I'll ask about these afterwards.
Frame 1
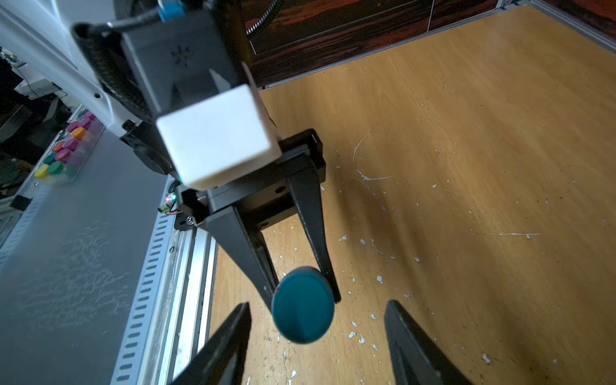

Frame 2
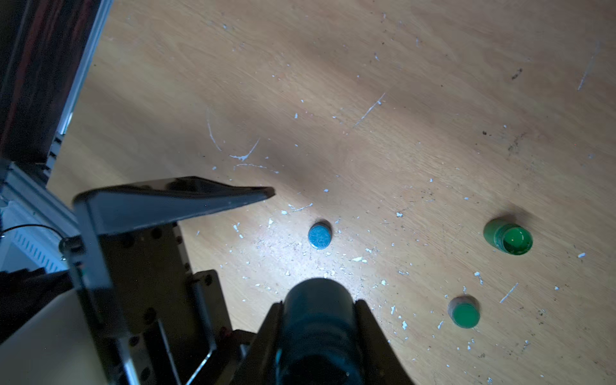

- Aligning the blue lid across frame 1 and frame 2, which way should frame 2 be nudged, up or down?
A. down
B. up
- A
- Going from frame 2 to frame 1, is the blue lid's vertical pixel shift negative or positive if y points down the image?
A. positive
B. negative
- A
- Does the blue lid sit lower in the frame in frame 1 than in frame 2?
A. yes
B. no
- A
